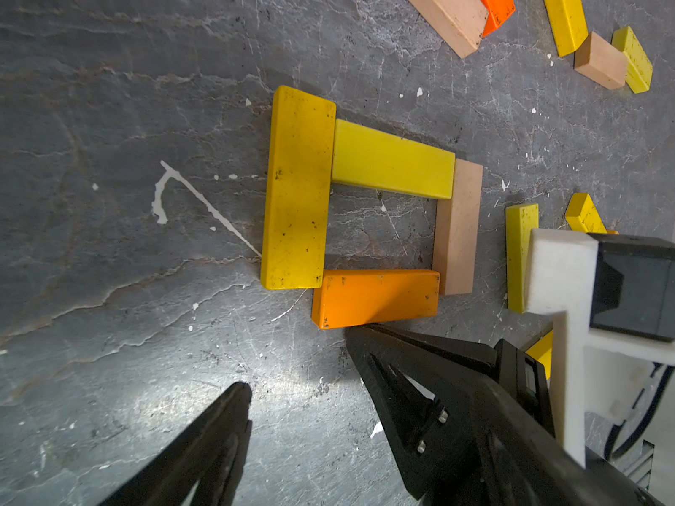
Query: Can you tell how far pixel (184, 426) is from the camera?
Result: about 14.4 cm
Query: Find the real distance, not the image one, between pixel (114, 476) and pixel (110, 310).
Result: about 6.8 cm
Query: How far is pixel (110, 310) from me, looking through this camera?
Result: about 12.6 cm
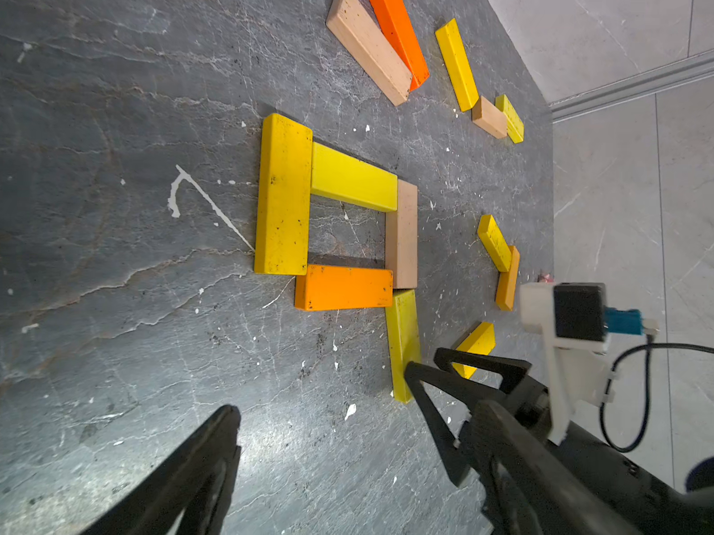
Query: Can you tell how far pixel (331, 411) is from the camera?
Result: about 22.1 cm
Query: Find the real distance, not the image one, between pixel (680, 247) and pixel (530, 454).
Result: about 79.2 cm
Query: How far is pixel (241, 114) from me, looking through this camera?
Result: about 17.4 cm
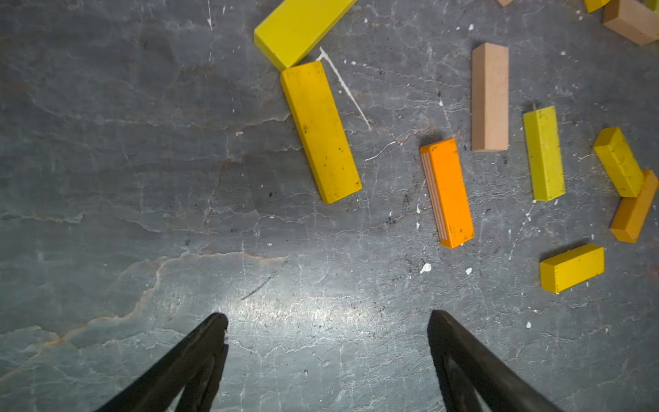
Query: Can you tell how far pixel (568, 346) is from the camera?
Result: about 27.9 cm
Query: Find the real distance, not the image one, between pixel (568, 346) and pixel (191, 322).
Result: about 41.4 cm
Query: How far is pixel (289, 367) from me, looking through this camera?
Result: about 17.4 cm
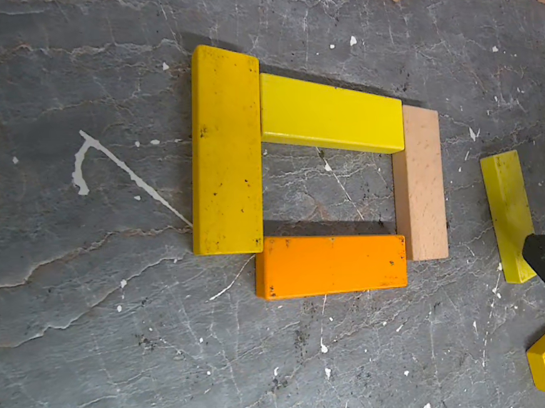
Query: Can you tell how far pixel (246, 77) is from the camera?
Result: about 20.8 cm
Query: Find the real distance, not the image one, between pixel (246, 77) and pixel (390, 223).
Result: about 11.4 cm
Query: How far is pixel (259, 389) from me, looking through this camera?
Result: about 20.7 cm
